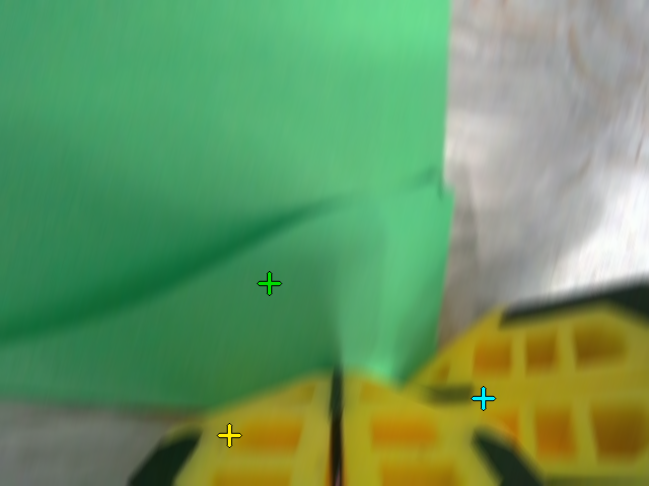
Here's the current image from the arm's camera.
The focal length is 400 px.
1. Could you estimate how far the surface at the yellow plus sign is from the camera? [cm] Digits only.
6.2
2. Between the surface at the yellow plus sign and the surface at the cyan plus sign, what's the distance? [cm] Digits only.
6.3
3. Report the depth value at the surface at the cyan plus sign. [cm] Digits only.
9.5
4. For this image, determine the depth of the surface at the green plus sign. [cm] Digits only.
7.0
